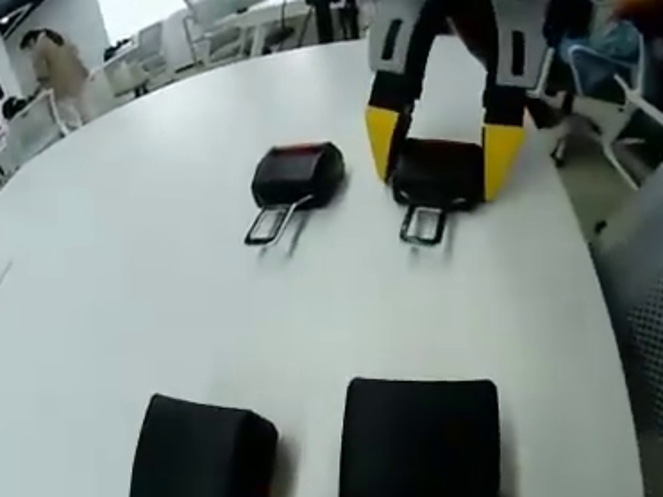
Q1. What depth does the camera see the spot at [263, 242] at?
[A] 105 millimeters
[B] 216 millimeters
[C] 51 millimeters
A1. [B]

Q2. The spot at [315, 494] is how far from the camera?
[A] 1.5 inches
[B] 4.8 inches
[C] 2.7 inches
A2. [B]

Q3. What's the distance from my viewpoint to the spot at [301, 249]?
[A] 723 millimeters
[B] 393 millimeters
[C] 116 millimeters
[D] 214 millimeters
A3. [D]

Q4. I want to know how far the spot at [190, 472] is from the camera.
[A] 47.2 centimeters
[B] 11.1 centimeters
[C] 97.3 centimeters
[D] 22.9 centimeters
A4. [B]

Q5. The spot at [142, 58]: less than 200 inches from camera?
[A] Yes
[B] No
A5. [A]

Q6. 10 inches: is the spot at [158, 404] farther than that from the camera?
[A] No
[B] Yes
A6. [A]

